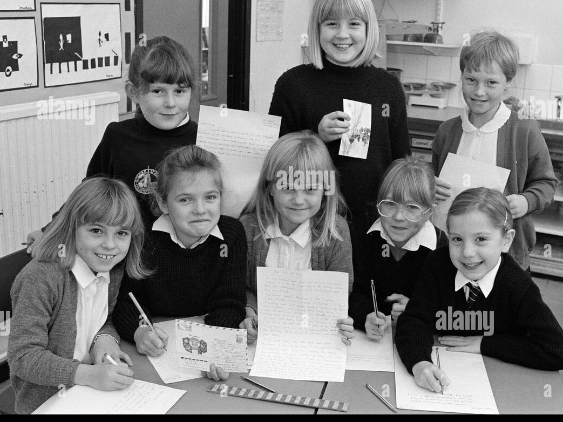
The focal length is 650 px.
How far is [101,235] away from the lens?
5.11 ft

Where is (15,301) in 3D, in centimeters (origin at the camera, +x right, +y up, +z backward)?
(-61, -21, -153)

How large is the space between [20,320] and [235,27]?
110 inches

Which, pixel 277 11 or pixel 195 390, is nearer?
pixel 195 390

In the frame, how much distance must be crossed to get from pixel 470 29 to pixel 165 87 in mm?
3110

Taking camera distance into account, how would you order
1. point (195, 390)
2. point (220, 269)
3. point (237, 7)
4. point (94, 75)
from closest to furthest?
1. point (195, 390)
2. point (220, 269)
3. point (94, 75)
4. point (237, 7)

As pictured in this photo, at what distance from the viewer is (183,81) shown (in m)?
1.89

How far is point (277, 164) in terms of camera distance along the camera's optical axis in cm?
176

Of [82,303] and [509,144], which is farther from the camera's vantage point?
[509,144]

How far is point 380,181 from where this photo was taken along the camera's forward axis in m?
2.03

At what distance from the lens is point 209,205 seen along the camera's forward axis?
1.69 metres

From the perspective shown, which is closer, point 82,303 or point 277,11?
point 82,303

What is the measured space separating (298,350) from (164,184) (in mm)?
570

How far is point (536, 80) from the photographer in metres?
4.23

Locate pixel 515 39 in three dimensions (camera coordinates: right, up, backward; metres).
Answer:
(1.53, 1.12, -4.20)

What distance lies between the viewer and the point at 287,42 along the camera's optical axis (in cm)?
433

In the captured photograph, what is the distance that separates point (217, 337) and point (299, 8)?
3.47 meters

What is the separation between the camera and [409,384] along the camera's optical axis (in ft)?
4.54

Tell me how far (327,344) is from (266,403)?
253 mm

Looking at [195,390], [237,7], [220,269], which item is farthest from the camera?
[237,7]

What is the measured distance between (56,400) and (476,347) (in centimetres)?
93

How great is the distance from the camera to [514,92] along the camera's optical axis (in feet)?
13.9

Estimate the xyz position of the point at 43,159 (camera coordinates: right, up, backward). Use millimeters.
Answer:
(-949, 206, -2641)
